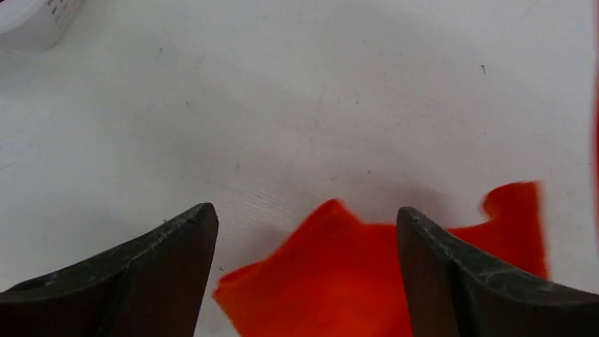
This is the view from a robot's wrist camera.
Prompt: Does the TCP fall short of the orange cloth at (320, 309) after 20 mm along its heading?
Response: yes

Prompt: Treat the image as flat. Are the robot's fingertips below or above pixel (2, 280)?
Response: above

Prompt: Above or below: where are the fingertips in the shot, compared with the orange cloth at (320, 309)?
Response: above

